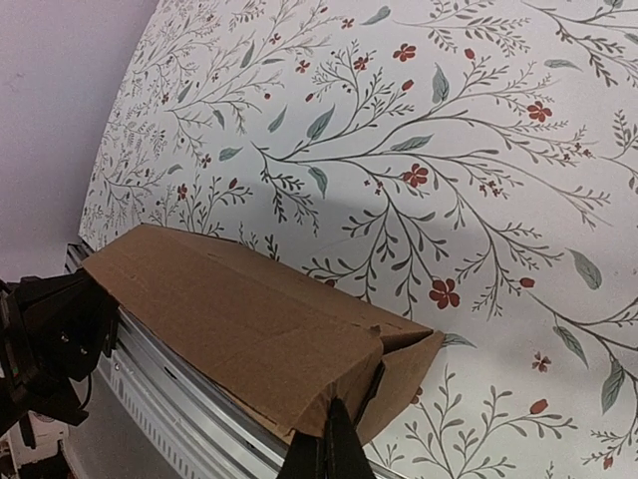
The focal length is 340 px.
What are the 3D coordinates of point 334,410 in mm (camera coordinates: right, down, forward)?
(4, 49, 87)

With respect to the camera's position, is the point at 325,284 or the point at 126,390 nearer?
the point at 325,284

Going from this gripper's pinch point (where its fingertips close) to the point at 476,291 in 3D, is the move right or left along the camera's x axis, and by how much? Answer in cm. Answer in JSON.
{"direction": "right", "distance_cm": 8.6}

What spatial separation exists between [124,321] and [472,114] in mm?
444

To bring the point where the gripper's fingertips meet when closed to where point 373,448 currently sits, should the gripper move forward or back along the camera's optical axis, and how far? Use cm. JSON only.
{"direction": "back", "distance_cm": 2.8}

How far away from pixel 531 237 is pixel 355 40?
19.8 centimetres

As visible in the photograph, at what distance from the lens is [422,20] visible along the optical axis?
211 millimetres

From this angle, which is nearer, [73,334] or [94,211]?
[73,334]

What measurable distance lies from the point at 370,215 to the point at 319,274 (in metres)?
0.054

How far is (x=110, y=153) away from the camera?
0.490m

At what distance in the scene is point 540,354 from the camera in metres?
0.150

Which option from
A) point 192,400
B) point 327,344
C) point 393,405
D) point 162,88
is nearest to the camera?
point 327,344

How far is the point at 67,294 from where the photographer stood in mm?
166

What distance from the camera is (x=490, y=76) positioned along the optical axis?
0.181m

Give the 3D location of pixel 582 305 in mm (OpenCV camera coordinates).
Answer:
(139, 36, 141)

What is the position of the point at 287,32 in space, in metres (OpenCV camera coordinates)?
(-0.032, -0.197, 0.286)

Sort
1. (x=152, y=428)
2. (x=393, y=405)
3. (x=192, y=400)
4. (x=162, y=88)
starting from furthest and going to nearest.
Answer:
(x=162, y=88) > (x=152, y=428) > (x=192, y=400) > (x=393, y=405)

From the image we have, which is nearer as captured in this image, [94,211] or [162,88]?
[162,88]

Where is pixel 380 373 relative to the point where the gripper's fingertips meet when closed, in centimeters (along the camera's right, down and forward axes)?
(2.1, -0.3, 2.3)

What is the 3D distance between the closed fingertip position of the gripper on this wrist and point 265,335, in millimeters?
35

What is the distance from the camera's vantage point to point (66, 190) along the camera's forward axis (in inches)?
20.81

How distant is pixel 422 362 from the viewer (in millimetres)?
161

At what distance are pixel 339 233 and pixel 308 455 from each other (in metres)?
0.168

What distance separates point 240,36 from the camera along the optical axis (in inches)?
12.92

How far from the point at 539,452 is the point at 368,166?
21.0 centimetres

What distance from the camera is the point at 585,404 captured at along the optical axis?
129 millimetres
